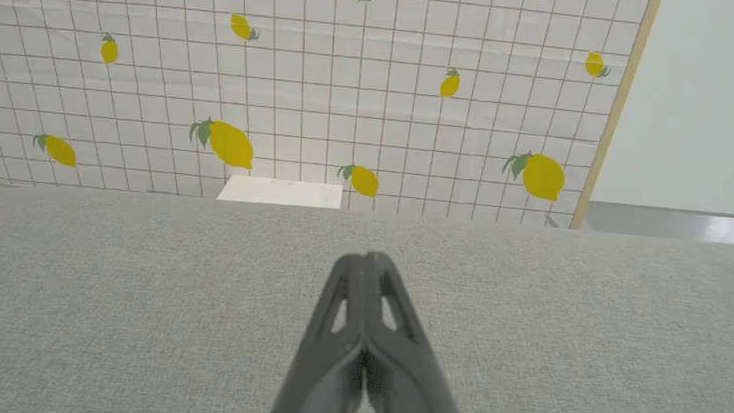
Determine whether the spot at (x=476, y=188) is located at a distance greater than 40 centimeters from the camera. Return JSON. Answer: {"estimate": true}
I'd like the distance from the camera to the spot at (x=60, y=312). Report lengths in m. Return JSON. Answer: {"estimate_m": 0.289}
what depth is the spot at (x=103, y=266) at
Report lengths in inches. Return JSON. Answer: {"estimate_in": 13.2}
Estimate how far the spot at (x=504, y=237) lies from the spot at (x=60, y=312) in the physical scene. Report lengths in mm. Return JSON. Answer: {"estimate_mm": 336}
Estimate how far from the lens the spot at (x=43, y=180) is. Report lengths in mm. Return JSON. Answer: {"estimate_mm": 975}
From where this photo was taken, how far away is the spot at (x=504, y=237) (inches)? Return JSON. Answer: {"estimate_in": 16.7}
